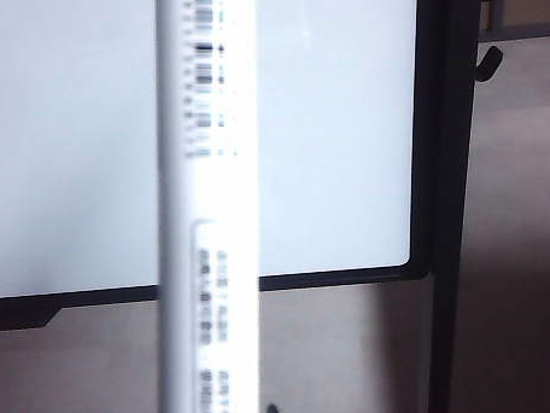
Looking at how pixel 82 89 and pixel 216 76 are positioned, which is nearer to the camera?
pixel 216 76

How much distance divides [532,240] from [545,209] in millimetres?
176

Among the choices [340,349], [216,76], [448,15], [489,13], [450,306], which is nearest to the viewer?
[216,76]

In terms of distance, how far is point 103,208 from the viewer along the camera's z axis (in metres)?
0.439

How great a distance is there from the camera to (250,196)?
78mm

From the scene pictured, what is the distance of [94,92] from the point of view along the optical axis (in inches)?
15.28

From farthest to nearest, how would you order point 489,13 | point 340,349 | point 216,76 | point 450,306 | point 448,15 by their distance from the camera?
point 489,13 → point 340,349 → point 450,306 → point 448,15 → point 216,76

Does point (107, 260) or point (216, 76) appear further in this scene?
point (107, 260)

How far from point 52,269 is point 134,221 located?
0.091 m

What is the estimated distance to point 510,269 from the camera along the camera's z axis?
1.493 meters

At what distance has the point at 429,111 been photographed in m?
0.392

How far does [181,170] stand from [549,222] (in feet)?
5.844

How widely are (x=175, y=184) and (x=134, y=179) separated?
0.363 m

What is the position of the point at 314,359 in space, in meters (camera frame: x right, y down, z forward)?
(0.094, 0.364, 1.314)

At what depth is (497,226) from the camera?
166.1 cm

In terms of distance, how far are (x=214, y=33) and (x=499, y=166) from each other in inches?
80.55

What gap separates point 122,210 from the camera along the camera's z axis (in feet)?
1.442

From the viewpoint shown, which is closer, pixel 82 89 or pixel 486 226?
pixel 82 89

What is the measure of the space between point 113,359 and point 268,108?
1.171 meters

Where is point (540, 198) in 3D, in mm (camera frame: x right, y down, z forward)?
(846, -25, 1758)

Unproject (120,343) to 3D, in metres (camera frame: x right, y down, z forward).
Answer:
(-0.405, 0.358, 1.437)

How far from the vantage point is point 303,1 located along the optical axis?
356 mm

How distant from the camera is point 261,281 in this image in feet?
1.568
